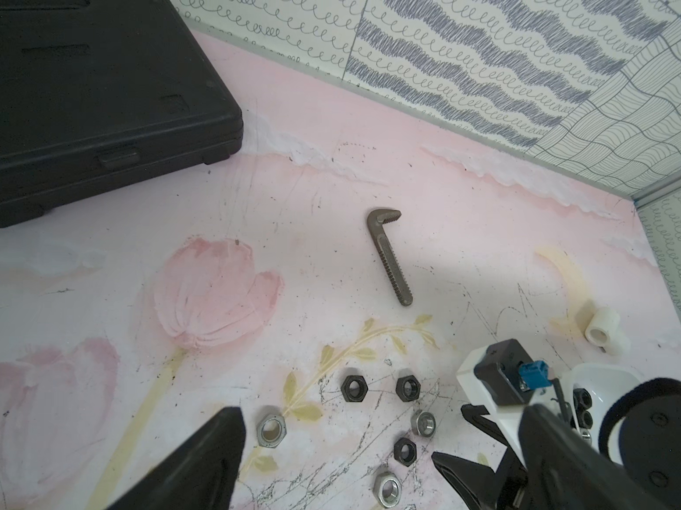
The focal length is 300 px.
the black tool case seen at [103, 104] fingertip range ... 36.9 cm
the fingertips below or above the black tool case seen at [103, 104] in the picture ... below
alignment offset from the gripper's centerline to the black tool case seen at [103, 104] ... 26.4 cm left, 8.3 cm up
